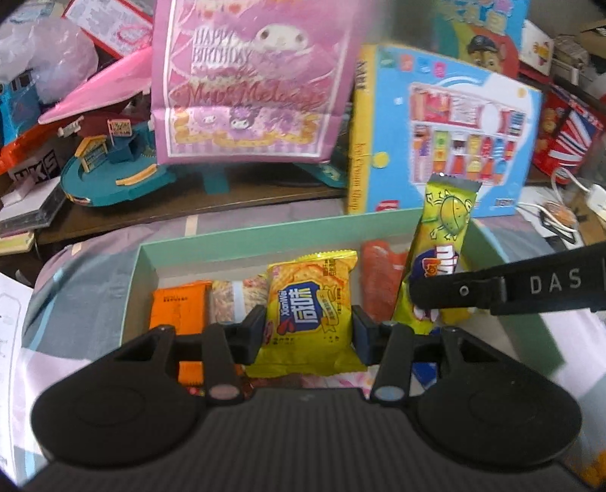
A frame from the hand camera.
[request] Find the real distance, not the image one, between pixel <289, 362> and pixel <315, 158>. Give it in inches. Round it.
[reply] Somewhere around 10 inches.
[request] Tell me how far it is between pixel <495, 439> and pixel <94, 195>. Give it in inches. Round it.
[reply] ~17 inches
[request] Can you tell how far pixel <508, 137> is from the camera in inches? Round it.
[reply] 13 inches.
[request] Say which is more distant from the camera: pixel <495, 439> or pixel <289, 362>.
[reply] Farther: pixel <289, 362>
